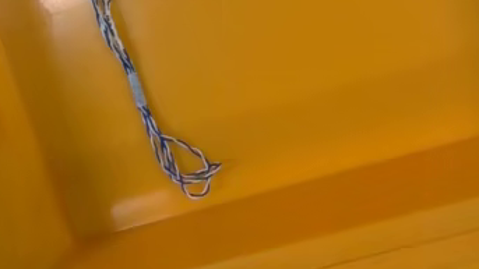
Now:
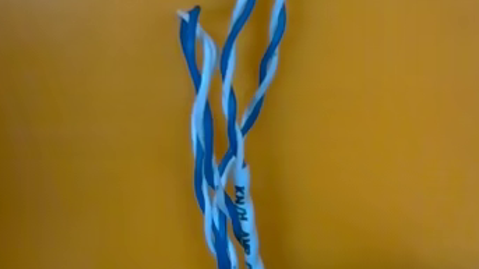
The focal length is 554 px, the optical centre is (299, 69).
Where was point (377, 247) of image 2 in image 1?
[156, 33]
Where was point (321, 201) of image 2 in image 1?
[135, 21]
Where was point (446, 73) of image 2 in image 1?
out of view
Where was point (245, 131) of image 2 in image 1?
[108, 2]
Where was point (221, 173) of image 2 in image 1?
[102, 14]
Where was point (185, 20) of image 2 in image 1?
out of view
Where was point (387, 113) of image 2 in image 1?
out of view
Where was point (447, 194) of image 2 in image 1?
[172, 12]
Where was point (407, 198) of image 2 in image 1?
[160, 15]
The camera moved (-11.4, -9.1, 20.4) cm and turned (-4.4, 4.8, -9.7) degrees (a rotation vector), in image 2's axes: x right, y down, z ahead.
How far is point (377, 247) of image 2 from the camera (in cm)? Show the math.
Same point in image 1: (156, 33)
Lens distortion: small
Without the rotation = (156, 33) rotated by (4.4, -4.8, 9.7) degrees = (116, -40)
Shift in y = -40 - 247 = -287 px
Pixels from centre = -40 - 69 = -109 px
Depth = (focal length * move down - pixels from centre * move ahead) / shift = (554 * (-9.1) - (-109) * 20.4) / (-287) = (-5041.4 - (-2223.6)) / (-287) = -2817.8 / (-287) = 9.8 cm
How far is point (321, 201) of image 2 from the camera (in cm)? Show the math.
Same point in image 1: (135, 21)
Lens distortion: small
Without the rotation = (135, 21) rotated by (4.4, -4.8, 9.7) degrees = (96, -56)
Shift in y = -56 - 201 = -257 px
Pixels from centre = -56 - 69 = -125 px
Depth = (focal length * move down - pixels from centre * move ahead) / shift = (554 * (-9.1) - (-125) * 20.4) / (-257) = (-5041.4 - (-2550)) / (-257) = -2491.4 / (-257) = 9.7 cm
